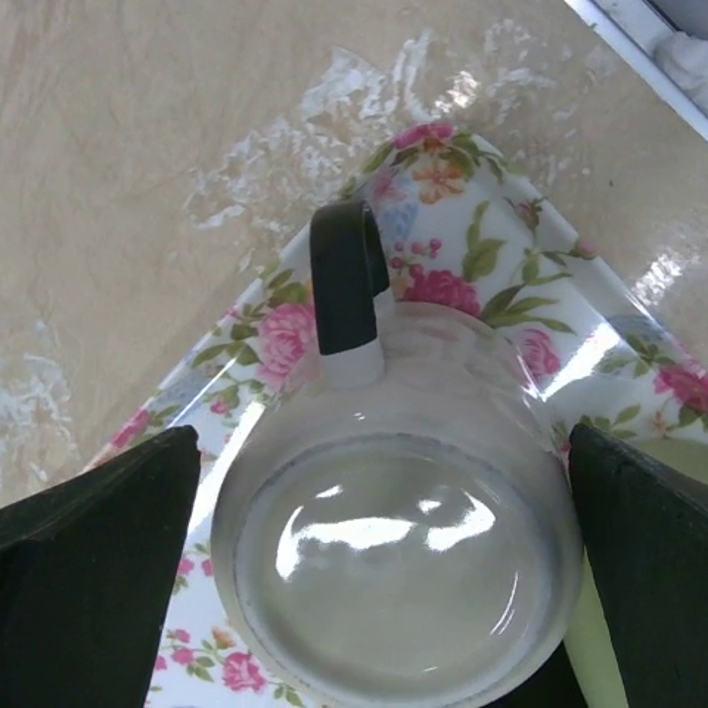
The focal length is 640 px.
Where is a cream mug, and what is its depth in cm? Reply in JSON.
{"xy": [398, 546], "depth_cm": 12.0}
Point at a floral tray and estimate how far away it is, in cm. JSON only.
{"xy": [490, 257], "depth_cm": 19.9}
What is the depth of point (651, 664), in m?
0.107
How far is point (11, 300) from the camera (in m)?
0.219
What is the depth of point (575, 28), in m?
0.181
